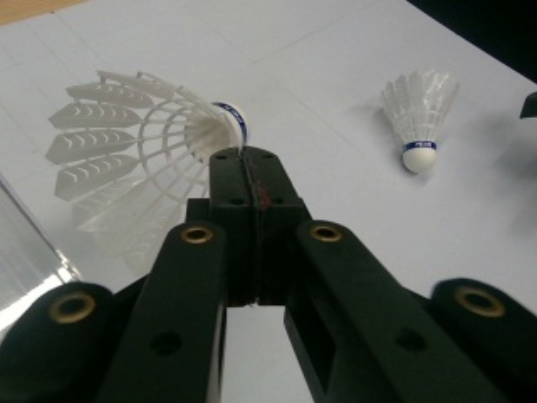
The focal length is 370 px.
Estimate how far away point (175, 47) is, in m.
0.34
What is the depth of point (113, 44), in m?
0.33
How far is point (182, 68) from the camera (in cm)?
33.0
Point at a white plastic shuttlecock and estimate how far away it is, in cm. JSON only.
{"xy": [418, 96], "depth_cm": 30.2}
